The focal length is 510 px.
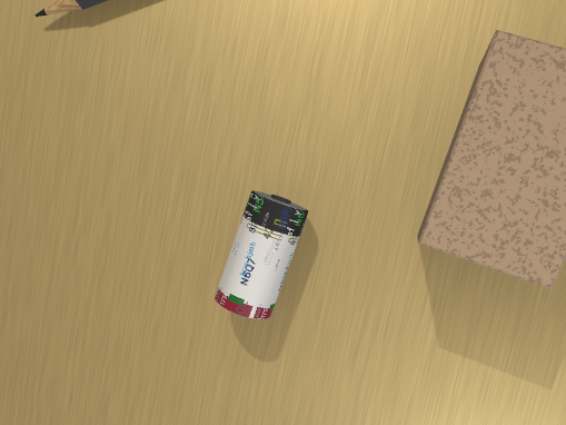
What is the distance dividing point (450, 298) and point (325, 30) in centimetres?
12.9

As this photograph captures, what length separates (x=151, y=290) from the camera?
0.252 metres

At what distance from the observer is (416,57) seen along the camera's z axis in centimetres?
22.0

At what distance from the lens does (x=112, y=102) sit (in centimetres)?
25.5

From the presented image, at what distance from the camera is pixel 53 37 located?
262 mm

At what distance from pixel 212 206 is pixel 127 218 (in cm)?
4.4

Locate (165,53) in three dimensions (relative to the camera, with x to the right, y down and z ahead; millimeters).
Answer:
(-55, -73, 248)

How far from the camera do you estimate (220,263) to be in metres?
0.243

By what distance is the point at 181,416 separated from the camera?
0.249 metres

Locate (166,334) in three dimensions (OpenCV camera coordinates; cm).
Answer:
(-5.7, 5.9, 25.0)

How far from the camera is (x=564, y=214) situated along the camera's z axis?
16.4cm

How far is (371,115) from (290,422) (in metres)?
0.145

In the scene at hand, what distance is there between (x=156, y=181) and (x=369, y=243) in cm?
10.5

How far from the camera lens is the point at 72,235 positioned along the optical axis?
26.2 centimetres
